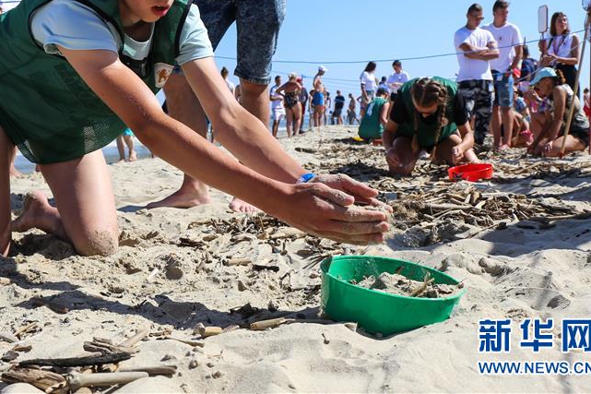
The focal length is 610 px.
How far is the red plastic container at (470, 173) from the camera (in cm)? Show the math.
Opposite edges: (447, 172), (493, 172)
True span ~ 36.8 cm
Apparent span = 493 - 447 = 46 px
Depth = focal length * true span / apparent span = 610 * 36.8 / 46 = 488.0 cm
